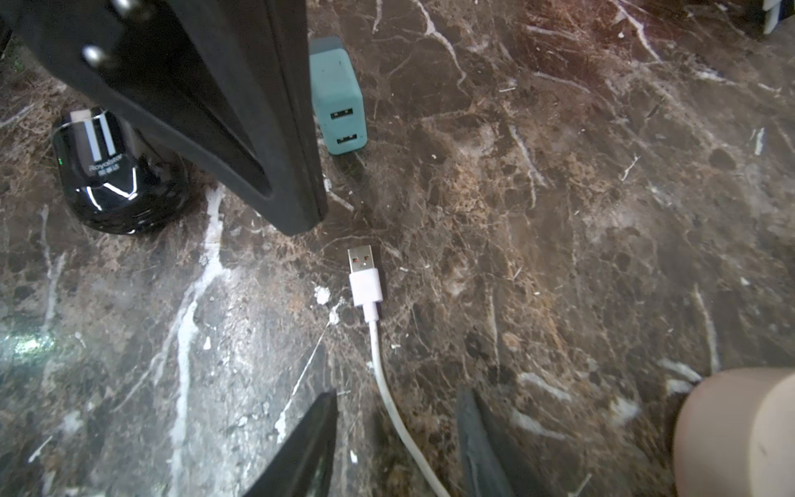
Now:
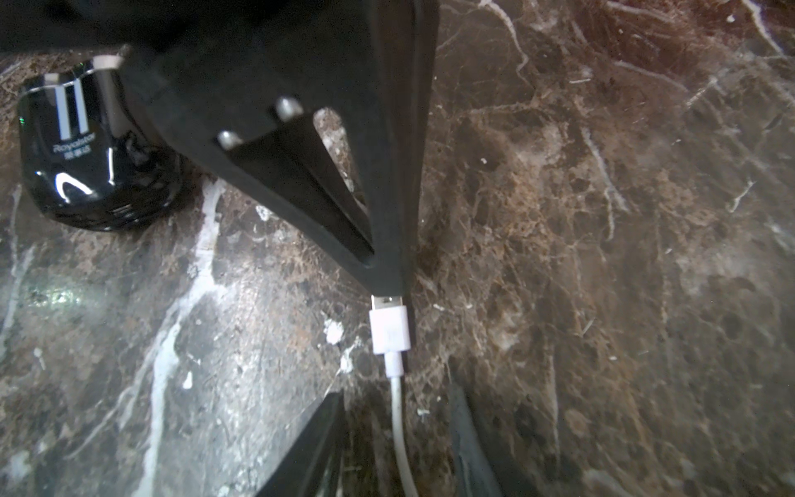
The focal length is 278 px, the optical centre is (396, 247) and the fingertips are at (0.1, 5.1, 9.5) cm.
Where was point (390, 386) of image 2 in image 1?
[369, 329]
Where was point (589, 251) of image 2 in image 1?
[517, 217]
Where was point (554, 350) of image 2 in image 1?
[493, 291]
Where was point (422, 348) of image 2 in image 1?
[392, 300]
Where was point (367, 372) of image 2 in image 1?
[350, 322]
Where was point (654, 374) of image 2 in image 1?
[567, 301]
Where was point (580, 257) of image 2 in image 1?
[510, 223]
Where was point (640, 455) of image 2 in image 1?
[558, 359]
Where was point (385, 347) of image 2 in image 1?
[363, 299]
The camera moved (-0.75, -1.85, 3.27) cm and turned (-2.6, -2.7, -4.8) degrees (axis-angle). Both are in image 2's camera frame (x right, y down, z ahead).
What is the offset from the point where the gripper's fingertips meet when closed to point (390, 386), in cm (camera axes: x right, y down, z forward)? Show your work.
Same point in image 1: (369, 329)
Lens distortion: small
Corrected for the turn = (369, 329) rotated by (2.6, 2.7, 4.8) degrees = (376, 313)
Shift in y = 313 − 386 = -73 px
Pixels from centre = 313 − 247 = 66 px
Depth = (focal length × move down − pixels from centre × move ahead) ÷ shift = (278 × (-1.85) − 66 × 3.27) ÷ (-73) = (-514.3 − 215.82) ÷ (-73) = -730.12 ÷ (-73) = 10.0 cm
Right of the camera ≈ -0.2 cm
Down from the camera ≈ 4.7 cm
Offset = (right, down, depth) − fingertips = (-0.2, 4.7, 10.0) − (0.1, 5.1, 9.5) = (-0.3, -0.4, 0.5) cm
Is that point where the fingertips would close? maybe
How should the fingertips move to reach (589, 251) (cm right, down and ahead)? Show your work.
Same point in image 1: (517, 217)
Lens distortion: small
Corrected for the turn = (517, 217) rotated by (2.6, 2.7, 4.8) degrees = (536, 214)
Shift in x = 536 − 589 = -53 px
Pixels from centre = 536 − 396 = 140 px
Depth = (focal length × move right − pixels from centre × move ahead) ÷ shift = (278 × (-0.75) − 140 × 3.27) ÷ (-53) = (-208.5 − 457.8) ÷ (-53) = -666.3 ÷ (-53) = 12.6 cm
Right of the camera = (x − centre x) × depth ÷ focal length = (589 − 396) × 12.6 ÷ 278 = 8.7 cm
Down from the camera = (y − centre y) × depth ÷ focal length = (251 − 247) × 12.6 ÷ 278 = 0.2 cm
Offset = (right, down, depth) − fingertips = (8.7, 0.2, 12.6) − (0.1, 5.1, 9.5) = (8.6, -4.9, 3.1) cm
Is that point where the fingertips would close? no
